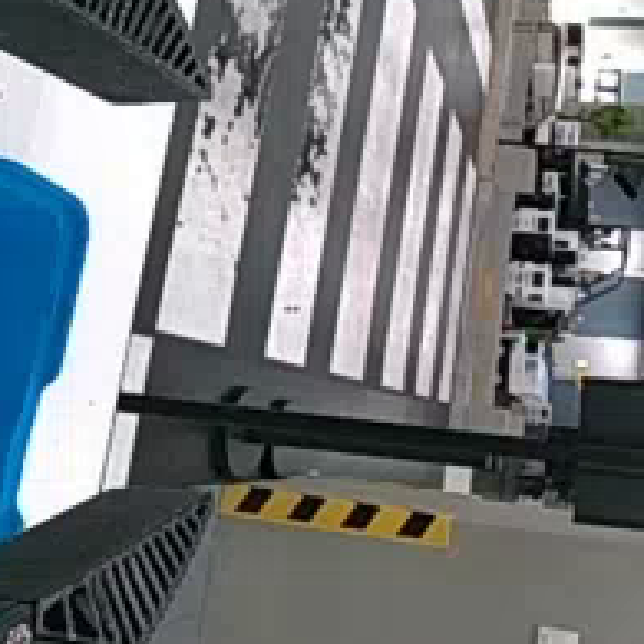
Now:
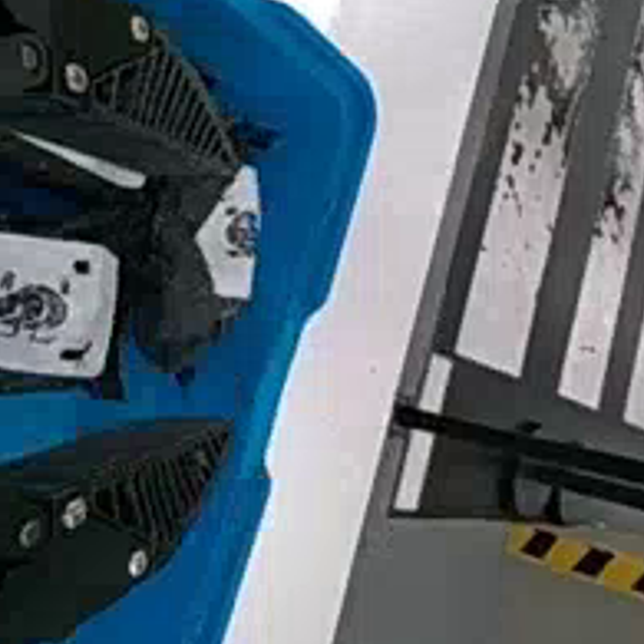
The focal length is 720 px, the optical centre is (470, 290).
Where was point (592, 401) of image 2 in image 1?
[298, 358]
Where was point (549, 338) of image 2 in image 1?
[252, 304]
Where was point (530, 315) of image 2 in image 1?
[231, 285]
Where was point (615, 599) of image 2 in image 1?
[327, 537]
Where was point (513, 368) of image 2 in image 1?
[217, 337]
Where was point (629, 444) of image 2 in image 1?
[335, 394]
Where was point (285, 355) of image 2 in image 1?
[27, 418]
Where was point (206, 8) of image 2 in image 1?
out of view
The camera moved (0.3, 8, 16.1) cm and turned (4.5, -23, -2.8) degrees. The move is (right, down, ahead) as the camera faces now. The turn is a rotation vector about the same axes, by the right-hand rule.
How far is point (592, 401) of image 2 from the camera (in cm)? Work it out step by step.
In image 1: (298, 358)
Lens distortion: small
With the camera's turn undone = (298, 358) rotated by (-4.5, 23, 2.8) degrees = (587, 414)
Shift in y = 414 - 401 = 13 px
Pixels from centre = 414 - 290 = 124 px
Depth = (focal length · move down - pixels from centre · move ahead) / shift = (720 · 8 - 124 · 16.1) / 13 = (5760 - 1996.4) / 13 = 3763.6 / 13 = 289.5 cm
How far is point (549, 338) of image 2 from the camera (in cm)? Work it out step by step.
In image 1: (252, 304)
Lens distortion: small
With the camera's turn undone = (252, 304) rotated by (-4.5, 23, 2.8) degrees = (546, 357)
Shift in y = 357 - 338 = 19 px
Pixels from centre = 357 - 290 = 67 px
Depth = (focal length · move down - pixels from centre · move ahead) / shift = (720 · 8 - 67 · 16.1) / 19 = (5760 - 1078.7) / 19 = 4681.3 / 19 = 246.4 cm
